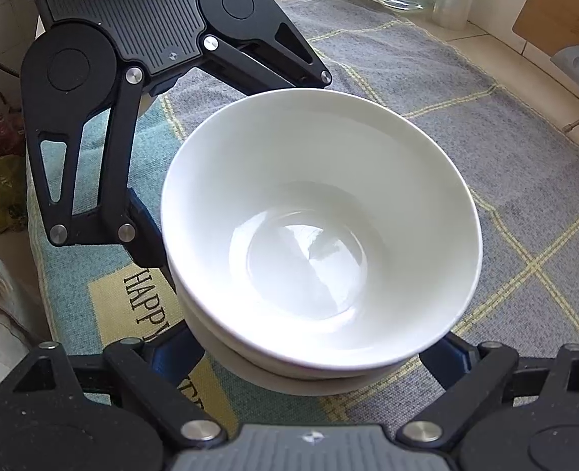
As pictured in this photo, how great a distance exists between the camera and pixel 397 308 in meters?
0.119

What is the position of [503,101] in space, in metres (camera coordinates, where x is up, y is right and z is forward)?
(0.131, 0.206, 0.307)

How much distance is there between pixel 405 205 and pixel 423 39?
326mm

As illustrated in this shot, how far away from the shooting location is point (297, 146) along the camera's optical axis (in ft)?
0.467

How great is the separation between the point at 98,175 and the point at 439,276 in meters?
0.236

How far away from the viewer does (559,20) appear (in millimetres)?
254

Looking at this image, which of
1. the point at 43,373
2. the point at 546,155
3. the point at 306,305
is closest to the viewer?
the point at 43,373

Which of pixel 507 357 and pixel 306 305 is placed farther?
pixel 306 305

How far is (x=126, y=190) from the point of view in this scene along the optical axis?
133mm

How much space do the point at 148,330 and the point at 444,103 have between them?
29.3 centimetres

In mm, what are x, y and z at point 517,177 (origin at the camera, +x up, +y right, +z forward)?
(44, 175, 250)

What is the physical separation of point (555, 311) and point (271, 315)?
0.596ft

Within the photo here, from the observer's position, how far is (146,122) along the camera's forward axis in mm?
279

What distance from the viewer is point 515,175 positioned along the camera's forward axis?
0.251 m

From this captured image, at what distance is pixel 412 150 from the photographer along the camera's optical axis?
0.133m

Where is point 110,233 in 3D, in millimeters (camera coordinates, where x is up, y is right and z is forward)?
(1, -69, 133)

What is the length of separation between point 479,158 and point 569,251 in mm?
99

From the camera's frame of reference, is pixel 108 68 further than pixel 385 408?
No

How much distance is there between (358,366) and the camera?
85mm

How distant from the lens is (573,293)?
19.3cm

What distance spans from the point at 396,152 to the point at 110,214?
11.1 cm

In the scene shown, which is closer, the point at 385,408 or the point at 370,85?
the point at 385,408

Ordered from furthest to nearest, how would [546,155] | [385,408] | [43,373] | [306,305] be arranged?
[546,155] → [385,408] → [306,305] → [43,373]
